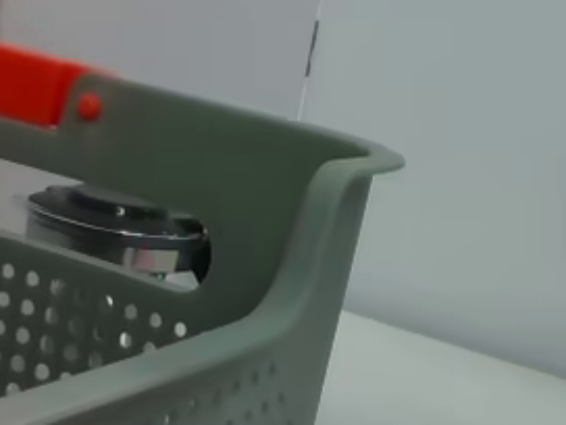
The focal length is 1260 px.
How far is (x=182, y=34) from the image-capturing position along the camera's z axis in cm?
76.6

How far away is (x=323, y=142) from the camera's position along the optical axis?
1.257 ft

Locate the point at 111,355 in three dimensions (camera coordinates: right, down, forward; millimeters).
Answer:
(-57, 48, 428)

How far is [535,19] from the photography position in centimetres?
85.5

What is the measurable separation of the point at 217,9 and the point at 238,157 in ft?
1.334

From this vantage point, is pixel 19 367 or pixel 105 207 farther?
pixel 105 207

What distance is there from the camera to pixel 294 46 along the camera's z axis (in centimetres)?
88.5

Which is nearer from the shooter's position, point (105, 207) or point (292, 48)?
point (105, 207)

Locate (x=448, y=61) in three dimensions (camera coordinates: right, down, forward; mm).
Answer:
(116, -106, 886)

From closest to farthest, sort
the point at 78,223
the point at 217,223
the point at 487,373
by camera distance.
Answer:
the point at 217,223, the point at 78,223, the point at 487,373

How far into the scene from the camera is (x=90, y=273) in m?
0.432

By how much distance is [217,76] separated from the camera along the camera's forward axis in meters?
0.810

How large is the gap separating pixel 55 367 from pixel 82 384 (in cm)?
21.2

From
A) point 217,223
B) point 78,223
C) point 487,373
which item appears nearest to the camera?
point 217,223

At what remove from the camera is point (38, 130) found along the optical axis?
1.433ft

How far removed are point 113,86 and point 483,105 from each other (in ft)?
1.630

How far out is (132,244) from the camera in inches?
22.41

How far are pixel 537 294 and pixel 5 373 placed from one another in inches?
20.18

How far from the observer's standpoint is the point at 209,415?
289 millimetres

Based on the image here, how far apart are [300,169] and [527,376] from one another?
20.52 inches

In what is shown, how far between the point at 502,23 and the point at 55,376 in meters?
0.518

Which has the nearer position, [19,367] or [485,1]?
[19,367]

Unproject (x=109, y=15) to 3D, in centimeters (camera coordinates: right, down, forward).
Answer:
(-9.3, -10.6, 70.0)
